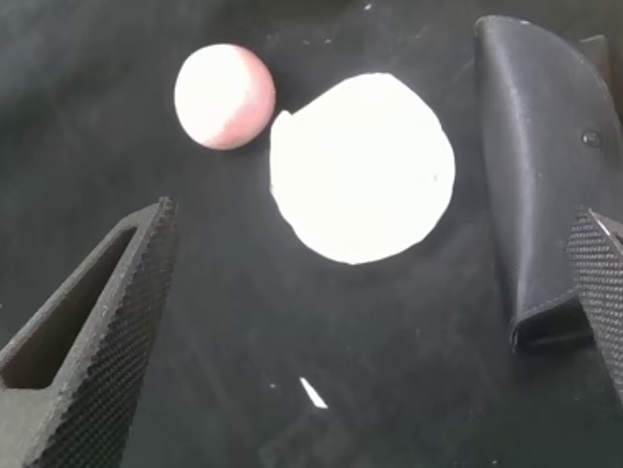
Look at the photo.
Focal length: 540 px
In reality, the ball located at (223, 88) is 67 millimetres wide.
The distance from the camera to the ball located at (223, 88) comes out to 340 millimetres.
